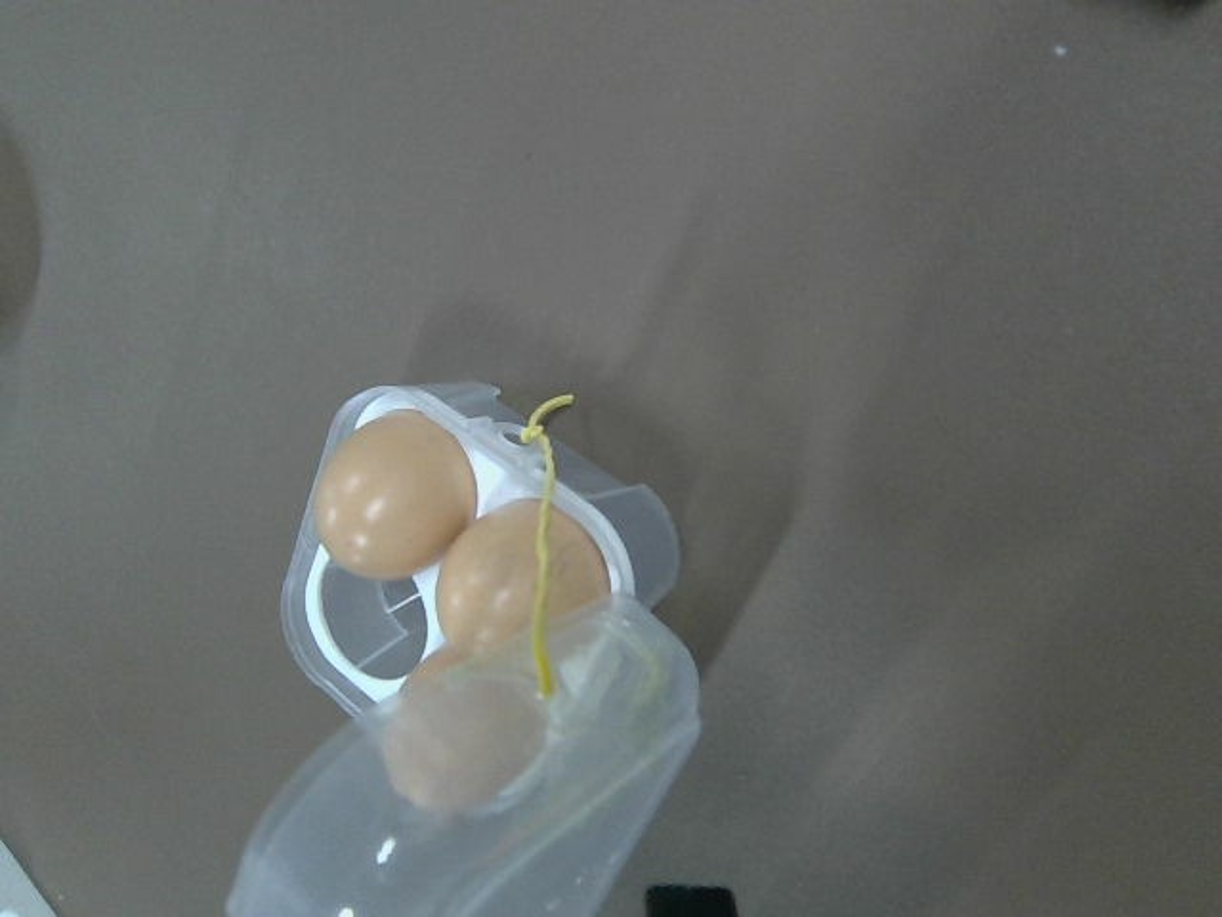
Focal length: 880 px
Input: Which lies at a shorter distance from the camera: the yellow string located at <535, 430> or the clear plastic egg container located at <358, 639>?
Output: The yellow string
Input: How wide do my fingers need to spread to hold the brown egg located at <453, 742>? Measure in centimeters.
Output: ~2.3 cm
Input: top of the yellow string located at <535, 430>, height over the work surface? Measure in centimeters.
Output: ~9.6 cm
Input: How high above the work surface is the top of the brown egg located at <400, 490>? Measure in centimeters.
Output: ~5.7 cm
